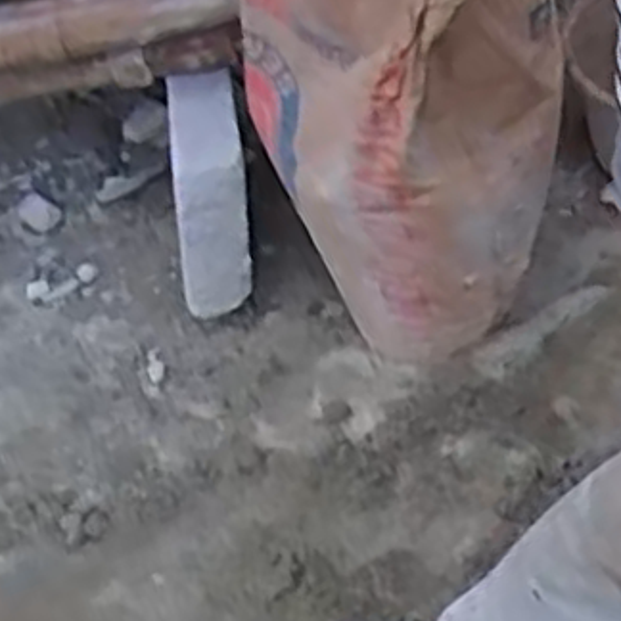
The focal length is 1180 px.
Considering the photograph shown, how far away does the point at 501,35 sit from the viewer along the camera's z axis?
966 mm

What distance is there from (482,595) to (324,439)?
0.34 meters

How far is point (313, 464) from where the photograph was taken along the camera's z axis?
4.070 feet

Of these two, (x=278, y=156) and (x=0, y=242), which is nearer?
(x=278, y=156)

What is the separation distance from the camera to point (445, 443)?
1.21m

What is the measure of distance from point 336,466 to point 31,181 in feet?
1.84

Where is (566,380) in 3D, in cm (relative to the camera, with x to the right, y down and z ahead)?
(27.1, 7.4, 123.9)

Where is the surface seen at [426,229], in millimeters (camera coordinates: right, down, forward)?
(109, -77, 1105)

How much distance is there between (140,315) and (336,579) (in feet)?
1.29

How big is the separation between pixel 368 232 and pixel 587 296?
301 millimetres

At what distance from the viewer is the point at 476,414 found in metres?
1.21

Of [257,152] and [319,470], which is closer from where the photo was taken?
[319,470]

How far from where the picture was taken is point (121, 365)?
4.371ft

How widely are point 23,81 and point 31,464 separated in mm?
403

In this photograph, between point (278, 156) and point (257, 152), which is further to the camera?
point (257, 152)

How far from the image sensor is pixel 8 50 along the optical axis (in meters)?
1.25

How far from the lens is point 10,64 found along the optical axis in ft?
4.14

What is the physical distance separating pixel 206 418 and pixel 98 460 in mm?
116

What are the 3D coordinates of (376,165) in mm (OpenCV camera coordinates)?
(58, -127, 1030)

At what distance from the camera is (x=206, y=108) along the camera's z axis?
130.4cm

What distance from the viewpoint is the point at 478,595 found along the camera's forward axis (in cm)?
96.2
